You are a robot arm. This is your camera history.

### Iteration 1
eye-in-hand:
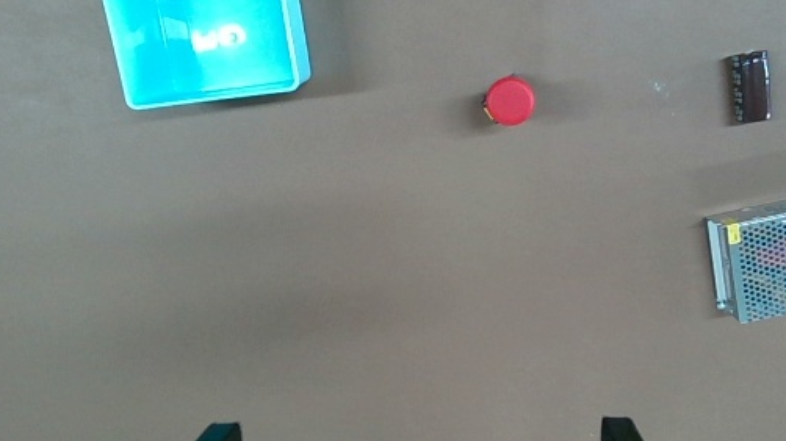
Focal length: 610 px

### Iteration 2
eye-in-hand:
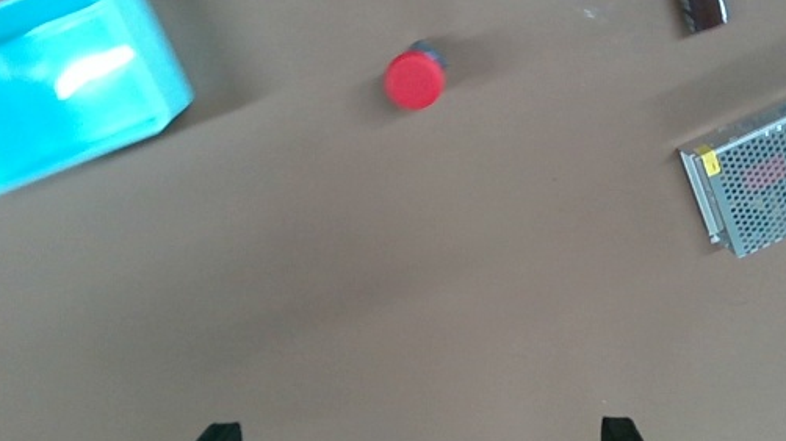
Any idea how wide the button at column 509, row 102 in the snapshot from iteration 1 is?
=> Around 0.042m across.
